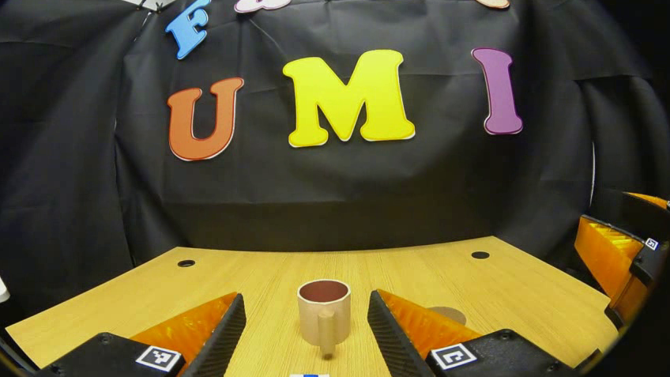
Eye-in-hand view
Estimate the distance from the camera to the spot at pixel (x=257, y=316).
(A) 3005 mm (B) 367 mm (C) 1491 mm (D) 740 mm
B
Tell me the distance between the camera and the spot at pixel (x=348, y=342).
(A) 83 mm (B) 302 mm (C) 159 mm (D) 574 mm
B
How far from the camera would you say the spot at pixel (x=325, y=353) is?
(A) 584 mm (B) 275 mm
B
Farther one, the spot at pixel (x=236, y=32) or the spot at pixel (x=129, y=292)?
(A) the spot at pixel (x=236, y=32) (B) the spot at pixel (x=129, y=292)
A
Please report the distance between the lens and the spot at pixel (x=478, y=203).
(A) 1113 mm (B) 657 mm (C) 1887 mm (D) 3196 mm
B
